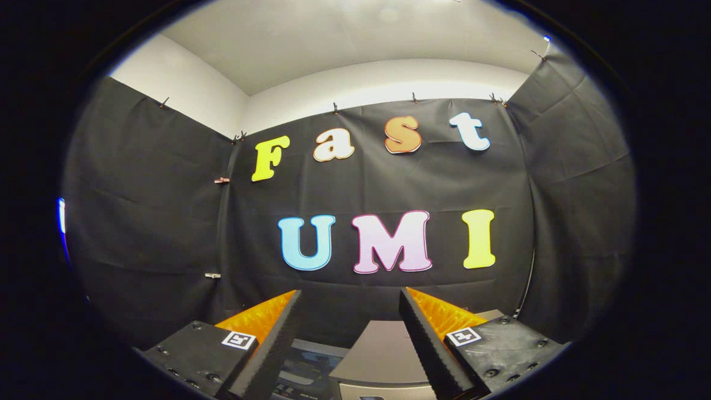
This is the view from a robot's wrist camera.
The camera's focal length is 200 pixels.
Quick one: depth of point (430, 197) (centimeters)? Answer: 85.7 cm
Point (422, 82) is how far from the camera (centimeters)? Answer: 158.1 cm
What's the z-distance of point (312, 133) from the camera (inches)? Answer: 44.8 in
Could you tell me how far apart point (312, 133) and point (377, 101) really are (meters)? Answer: 0.491 m
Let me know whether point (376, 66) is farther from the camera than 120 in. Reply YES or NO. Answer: NO
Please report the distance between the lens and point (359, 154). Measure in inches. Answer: 39.6 in
